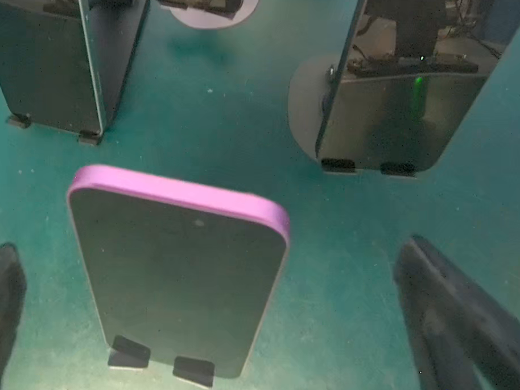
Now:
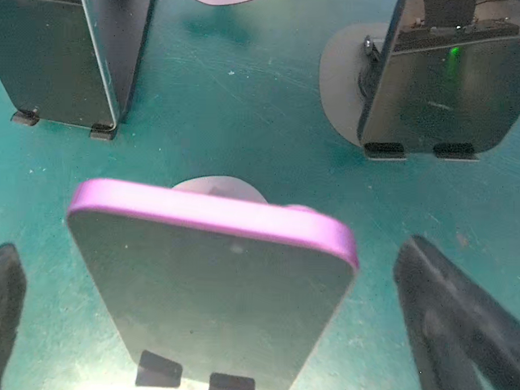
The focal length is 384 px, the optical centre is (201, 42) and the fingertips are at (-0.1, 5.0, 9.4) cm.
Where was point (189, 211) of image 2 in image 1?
[165, 190]
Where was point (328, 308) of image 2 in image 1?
[269, 284]
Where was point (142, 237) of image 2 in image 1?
[129, 214]
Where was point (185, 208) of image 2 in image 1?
[166, 189]
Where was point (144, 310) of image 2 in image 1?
[123, 292]
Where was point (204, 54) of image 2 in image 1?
[186, 72]
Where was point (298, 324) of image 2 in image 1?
[249, 304]
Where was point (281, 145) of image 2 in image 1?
[249, 157]
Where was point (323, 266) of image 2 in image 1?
[269, 243]
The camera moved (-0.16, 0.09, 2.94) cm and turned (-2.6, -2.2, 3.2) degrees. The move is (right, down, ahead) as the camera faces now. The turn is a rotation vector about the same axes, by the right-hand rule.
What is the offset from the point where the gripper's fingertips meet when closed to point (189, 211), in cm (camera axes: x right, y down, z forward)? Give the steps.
Match in image 1: (165, 190)
Lens distortion: small
Without the rotation = (165, 190) rotated by (2.6, 2.2, -3.2) degrees = (188, 171)
Parallax in y = 171 - 211 = -40 px
Pixels from centre = 171 - 42 = 129 px
Depth = (focal length * move down - pixels from centre * move ahead) / parallax = (384 * 0.09 - 129 * 2.94) / (-40) = (34.56 - 379.26) / (-40) = -344.7 / (-40) = 8.6 cm
Right of the camera: about -0.3 cm
Down from the camera: about 3.5 cm
Offset = (right, down, depth) - fingertips = (-0.3, 3.5, 8.6) - (-0.1, 5.0, 9.4) = (-0.2, -1.5, -0.8) cm
Between the fingers? maybe
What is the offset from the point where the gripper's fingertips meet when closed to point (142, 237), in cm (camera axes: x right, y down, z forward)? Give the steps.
Match in image 1: (129, 214)
Lens distortion: small
Without the rotation = (129, 214) rotated by (2.6, 2.2, -3.2) degrees = (154, 196)
Parallax in y = 196 - 237 = -41 px
Pixels from centre = 196 - 42 = 154 px
Depth = (focal length * move down - pixels from centre * move ahead) / parallax = (384 * 0.09 - 154 * 2.94) / (-41) = (34.56 - 452.76) / (-41) = -418.2 / (-41) = 10.2 cm
Right of the camera: about -1.6 cm
Down from the camera: about 4.9 cm
Offset = (right, down, depth) - fingertips = (-1.6, 4.9, 10.2) - (-0.1, 5.0, 9.4) = (-1.5, -0.1, 0.8) cm
Between the fingers? maybe
